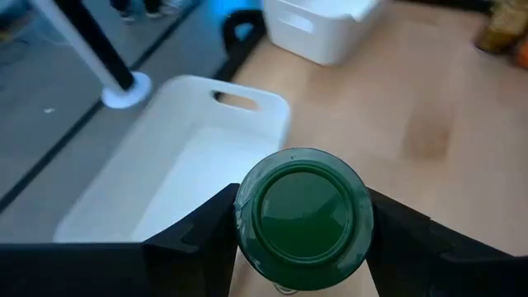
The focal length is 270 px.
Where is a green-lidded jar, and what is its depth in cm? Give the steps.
Position in the image: (305, 218)
Edge pixels: (236, 219), (373, 219)
Apparent size = 373 - 236 = 137 px
Actual size ~ 4.2 cm
Depth = focal length * actual size / apparent size = 270 * 4.2 / 137 = 8.3 cm
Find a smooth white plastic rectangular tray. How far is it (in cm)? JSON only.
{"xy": [195, 143], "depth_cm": 32.9}
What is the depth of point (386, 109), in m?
0.33
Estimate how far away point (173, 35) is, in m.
1.86
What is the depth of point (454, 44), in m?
0.38
